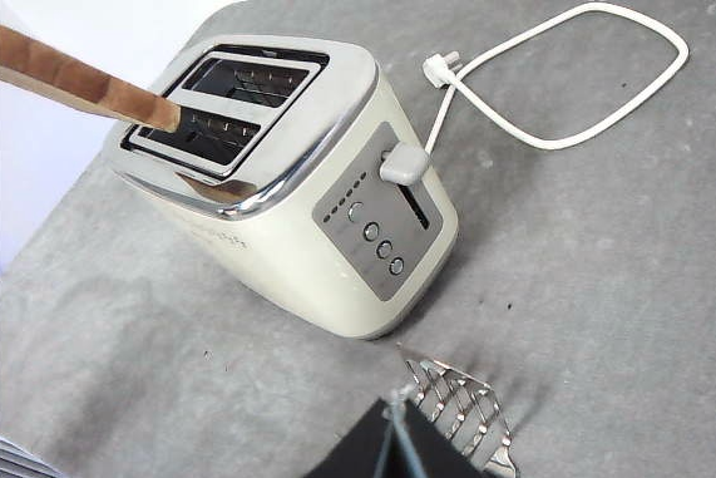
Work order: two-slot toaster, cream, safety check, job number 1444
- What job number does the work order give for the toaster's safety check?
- The job number is 1444.
- How long is a straight line from the fingertips to the spot at (463, 407)? Give it in cm.
- Something like 28.0 centimeters.
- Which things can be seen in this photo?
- There is a cream toaster with a white power cord, a long brown object reaching into one of its slots, and a shiny metal wire object on a grey surface.
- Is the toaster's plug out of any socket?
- Yes, the plug is lying loose on the grey surface.
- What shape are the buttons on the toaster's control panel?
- Round
